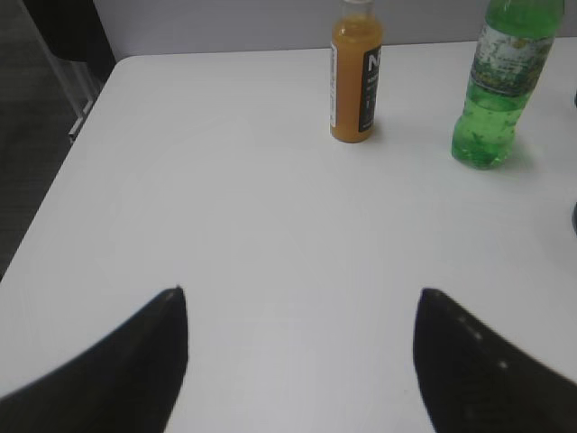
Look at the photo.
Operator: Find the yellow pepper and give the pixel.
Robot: I can't tell, because I don't see any yellow pepper.
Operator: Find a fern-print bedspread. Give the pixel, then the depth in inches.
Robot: I don't see the fern-print bedspread anywhere in the frame.
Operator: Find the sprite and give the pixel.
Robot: (498,89)
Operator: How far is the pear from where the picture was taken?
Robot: I can't find the pear in this picture.
